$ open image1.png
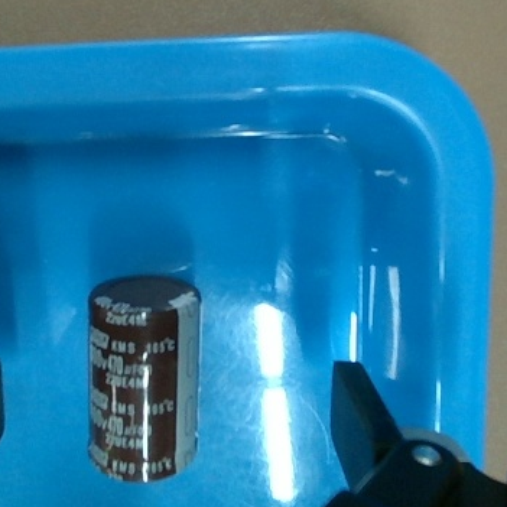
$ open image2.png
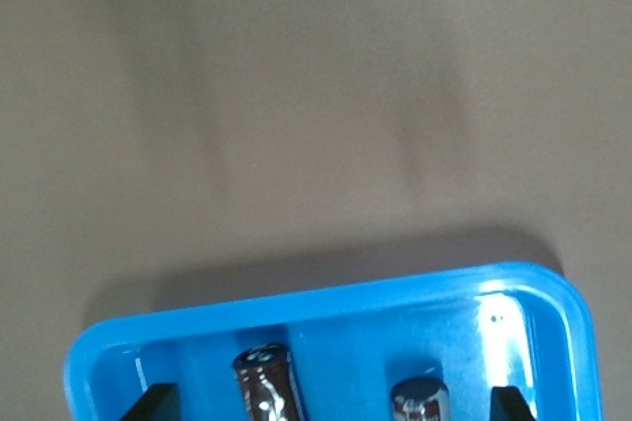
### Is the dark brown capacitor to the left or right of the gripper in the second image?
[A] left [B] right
B

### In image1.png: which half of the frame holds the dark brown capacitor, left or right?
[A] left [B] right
A

